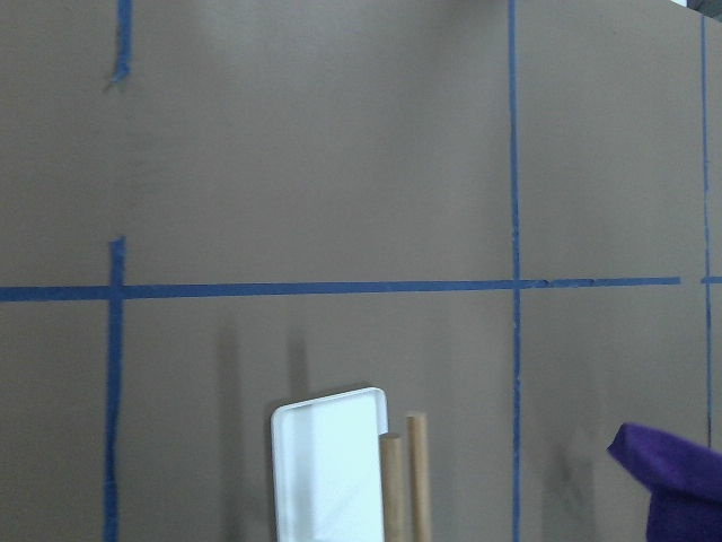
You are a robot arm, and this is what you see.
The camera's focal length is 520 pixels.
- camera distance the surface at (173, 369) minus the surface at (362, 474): -0.084 m
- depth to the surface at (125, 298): 0.384 m
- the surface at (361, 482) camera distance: 0.486 m
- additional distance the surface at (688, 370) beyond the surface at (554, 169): 0.159 m
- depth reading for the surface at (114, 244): 0.380 m
